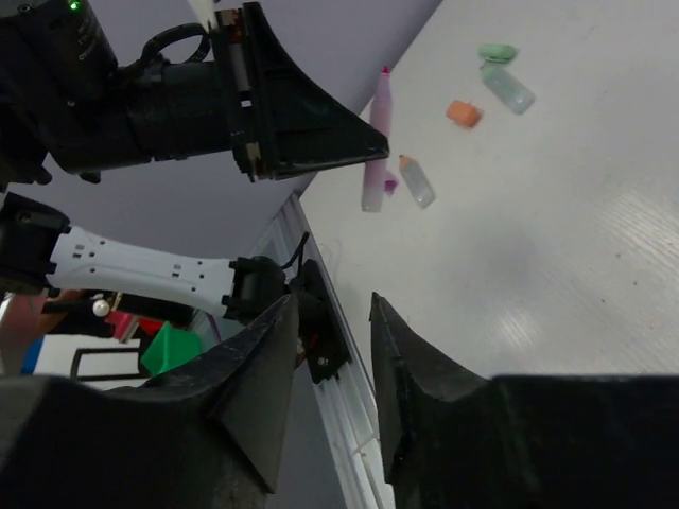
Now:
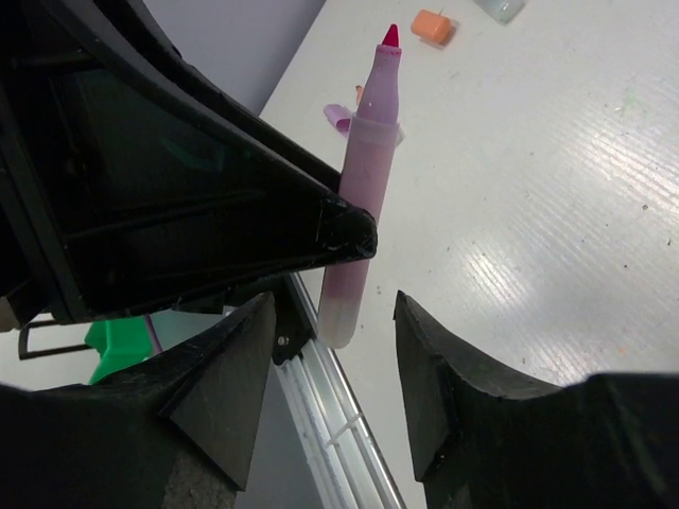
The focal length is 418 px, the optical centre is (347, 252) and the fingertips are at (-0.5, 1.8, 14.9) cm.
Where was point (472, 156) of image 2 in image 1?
[490, 213]
